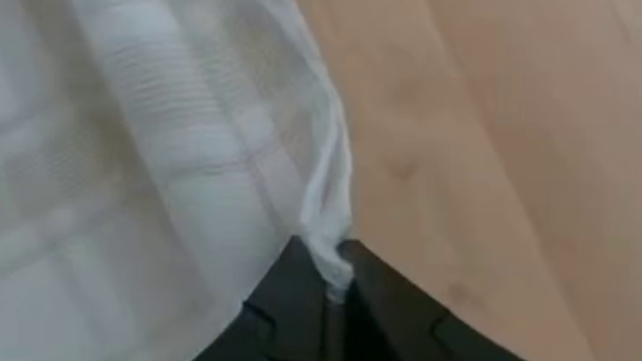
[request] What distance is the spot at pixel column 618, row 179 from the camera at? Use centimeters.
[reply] Maybe 24.7 cm.
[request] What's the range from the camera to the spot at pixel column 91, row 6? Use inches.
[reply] I'd estimate 5.8 in.
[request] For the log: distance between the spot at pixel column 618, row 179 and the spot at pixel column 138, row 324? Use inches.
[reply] Approximately 8.0 in.
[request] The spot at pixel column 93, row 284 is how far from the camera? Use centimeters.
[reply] 16.0 cm or so.
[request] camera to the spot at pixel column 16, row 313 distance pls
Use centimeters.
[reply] That's 15.1 cm.
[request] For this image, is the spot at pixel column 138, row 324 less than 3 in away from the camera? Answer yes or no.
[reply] No.
